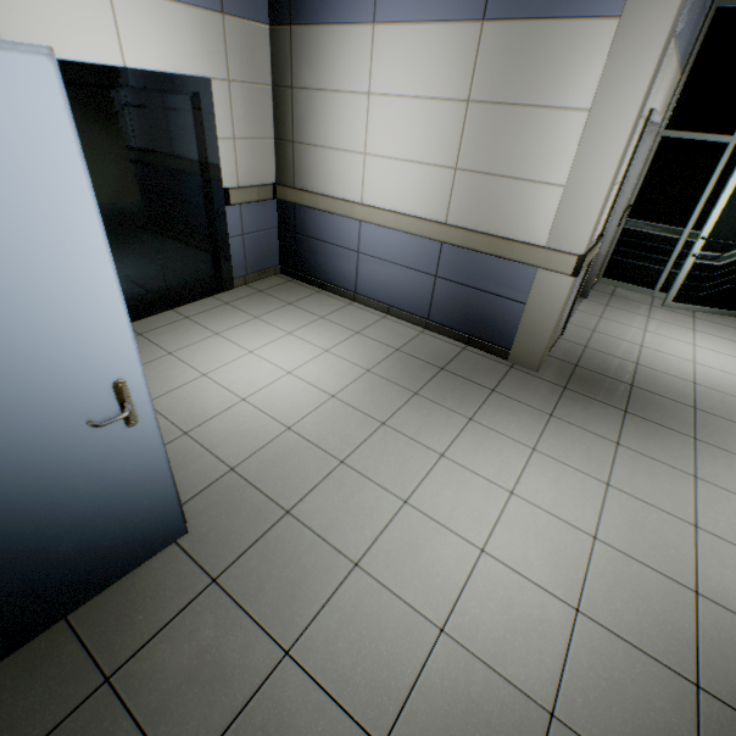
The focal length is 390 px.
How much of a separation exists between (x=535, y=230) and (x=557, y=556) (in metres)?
2.47

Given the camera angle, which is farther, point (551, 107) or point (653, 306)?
point (653, 306)

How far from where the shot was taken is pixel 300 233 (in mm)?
4825

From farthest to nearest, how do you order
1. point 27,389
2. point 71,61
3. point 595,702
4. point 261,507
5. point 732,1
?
point 732,1, point 71,61, point 261,507, point 595,702, point 27,389

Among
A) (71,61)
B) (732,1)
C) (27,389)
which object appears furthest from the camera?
(732,1)

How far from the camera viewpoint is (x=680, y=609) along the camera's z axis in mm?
2007

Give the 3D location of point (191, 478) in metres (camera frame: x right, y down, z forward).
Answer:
(-1.09, 0.68, 2.42)

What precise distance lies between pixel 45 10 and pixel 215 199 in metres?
1.73

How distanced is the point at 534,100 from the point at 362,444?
285cm

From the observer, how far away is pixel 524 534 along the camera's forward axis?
7.52 feet

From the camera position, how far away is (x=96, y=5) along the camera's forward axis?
111 inches

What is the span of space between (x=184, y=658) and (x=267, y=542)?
583mm

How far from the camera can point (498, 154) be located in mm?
3181

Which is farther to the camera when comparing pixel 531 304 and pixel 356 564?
pixel 531 304

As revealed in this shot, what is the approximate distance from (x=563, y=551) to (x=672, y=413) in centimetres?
202

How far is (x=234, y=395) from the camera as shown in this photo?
3113mm

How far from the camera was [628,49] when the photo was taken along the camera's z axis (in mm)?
2479

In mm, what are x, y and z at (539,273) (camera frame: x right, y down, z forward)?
(1479, -821, 3368)

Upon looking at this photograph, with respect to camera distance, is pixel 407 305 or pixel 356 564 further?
pixel 407 305

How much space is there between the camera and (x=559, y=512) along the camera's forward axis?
8.00ft

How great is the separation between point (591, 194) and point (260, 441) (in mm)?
3041

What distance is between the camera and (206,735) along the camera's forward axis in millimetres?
1477

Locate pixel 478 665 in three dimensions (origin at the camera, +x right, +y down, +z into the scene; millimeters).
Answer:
(482, 1304, 1733)
